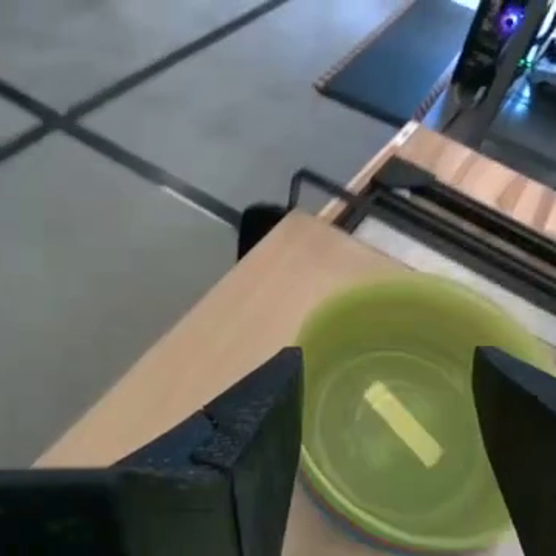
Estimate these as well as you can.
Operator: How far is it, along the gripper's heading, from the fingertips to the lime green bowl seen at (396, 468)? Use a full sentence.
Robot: Projected onto the approach axis, the distance from the fingertips to the lime green bowl seen at (396, 468) comes to 8.6 cm.
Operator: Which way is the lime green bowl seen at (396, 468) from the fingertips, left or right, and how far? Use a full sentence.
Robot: The arm's lateral step to align the jaws with the lime green bowl seen at (396, 468) is 1.3 cm to the right.
